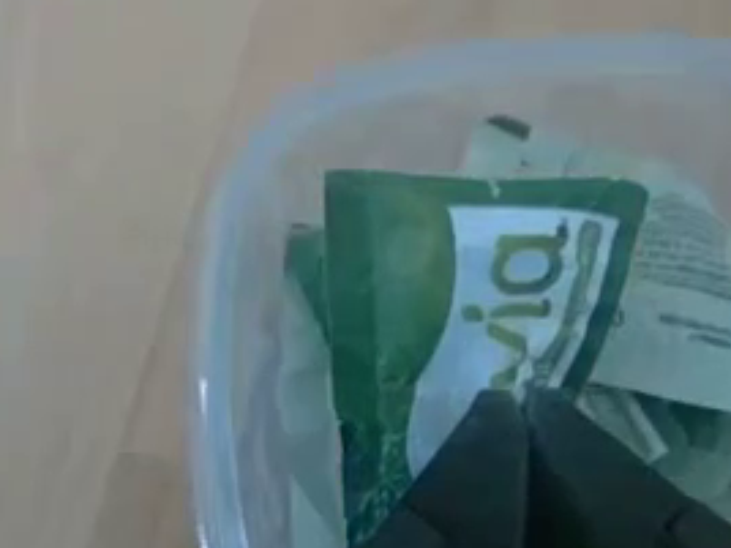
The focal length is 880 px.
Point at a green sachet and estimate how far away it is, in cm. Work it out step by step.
Pixel: (473, 265)
Edge pixels: (331, 359), (593, 359)
Apparent size = 593 - 331 = 262 px
Physical size: about 3.3 cm
Depth = focal length * physical size / apparent size = 880 * 3.3 / 262 = 11.1 cm
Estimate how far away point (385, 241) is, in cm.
11.2
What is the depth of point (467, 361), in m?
0.108
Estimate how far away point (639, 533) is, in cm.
7.2
